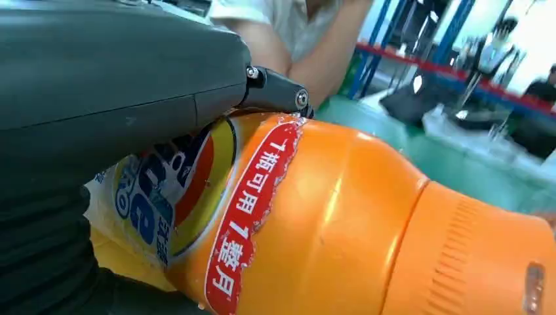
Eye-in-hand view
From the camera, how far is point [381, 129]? 63.9 cm
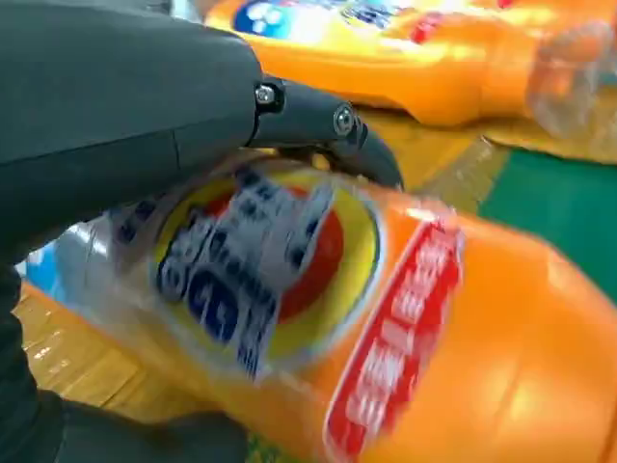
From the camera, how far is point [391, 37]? 27.8 cm
